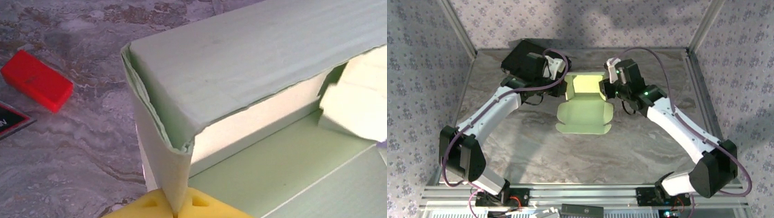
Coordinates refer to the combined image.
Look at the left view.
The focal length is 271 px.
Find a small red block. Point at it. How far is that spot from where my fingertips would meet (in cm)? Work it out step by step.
Where the fingertips would meet: pixel (173, 206), depth ~ 9.3 cm
Small red block: pixel (37, 80), depth ~ 25.9 cm
Forward = object depth - fingertip depth = 25.9 - 9.3 = 16.6 cm
Right of the fingertips ~ -12.9 cm
Down from the fingertips ~ -5.8 cm
Total distance = sqrt(forward**2 + right**2 + down**2) = sqrt(16.6**2 + (-12.9)**2 + (-5.8)**2) = 21.8 cm
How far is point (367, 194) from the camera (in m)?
0.159
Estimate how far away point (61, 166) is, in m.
0.272
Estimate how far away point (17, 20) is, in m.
0.299
